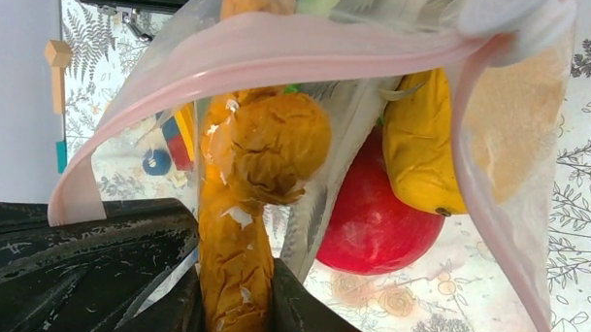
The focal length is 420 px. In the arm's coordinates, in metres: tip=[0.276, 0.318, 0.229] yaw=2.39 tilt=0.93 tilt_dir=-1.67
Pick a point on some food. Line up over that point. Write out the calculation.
Food: at (379, 235)
Spot straight below the gripper: (339, 230)
Offset right in the picture ~ 0.018 m
Offset up in the picture ~ -0.001 m
Picture right, in the arm's axes = (cos(yaw), sin(yaw)) = (cos(2.39), sin(2.39)) = (-0.731, 0.683)
Picture up, in the arm's axes = (-sin(yaw), cos(yaw)) = (-0.683, -0.731)
Move = offset right * picture right + offset up * picture up = 0.018 * (-0.731, 0.683) + (-0.001) * (-0.683, -0.731) = (-0.012, 0.013) m
Goal = tip + move = (0.276, 0.318) + (-0.012, 0.013) = (0.264, 0.331) m
Length of the move = sqrt((-0.012)**2 + 0.013**2) = 0.018 m
Already lined up (within 0.02 m)? 0.018 < 0.02, so yes
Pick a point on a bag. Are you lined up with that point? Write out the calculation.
Bag: at (322, 39)
Spot straight below the gripper: (339, 230)
Offset right in the picture ~ 0.039 m (measured in the arm's xy plane; from this camera angle, the point appears left of the landing spot)
Offset up in the picture ~ 0.068 m
Picture right, in the arm's axes = (cos(yaw), sin(yaw)) = (cos(2.39), sin(2.39)) = (-0.731, 0.683)
Picture up, in the arm's axes = (-sin(yaw), cos(yaw)) = (-0.683, -0.731)
Move = offset right * picture right + offset up * picture up = 0.039 * (-0.731, 0.683) + 0.068 * (-0.683, -0.731) = (-0.075, -0.023) m
Goal = tip + move = (0.276, 0.318) + (-0.075, -0.023) = (0.201, 0.295) m
Length of the move = sqrt((-0.075)**2 + (-0.023)**2) = 0.078 m
Lined up (within 0.02 m)? 0.078 >= 0.02, so no
